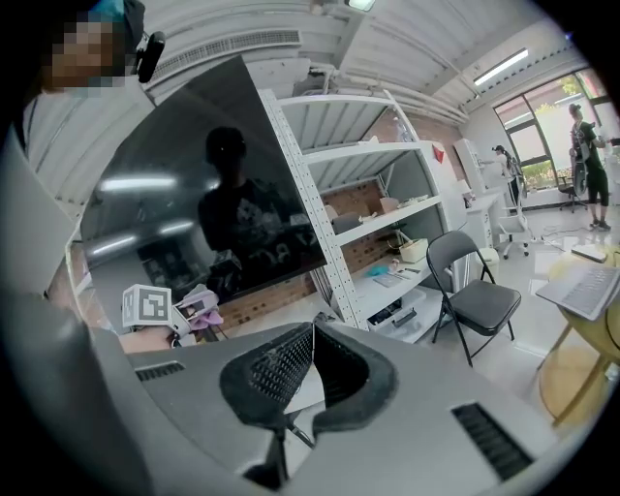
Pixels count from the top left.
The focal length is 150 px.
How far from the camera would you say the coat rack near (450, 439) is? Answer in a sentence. I can't answer that: there isn't a coat rack in the photo.
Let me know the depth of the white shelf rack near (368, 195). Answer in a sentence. The camera is separated from the white shelf rack near (368, 195) by 148.1 centimeters.
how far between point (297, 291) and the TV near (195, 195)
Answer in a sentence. distance from point (297, 291) to the TV near (195, 195) is roughly 120.9 centimeters
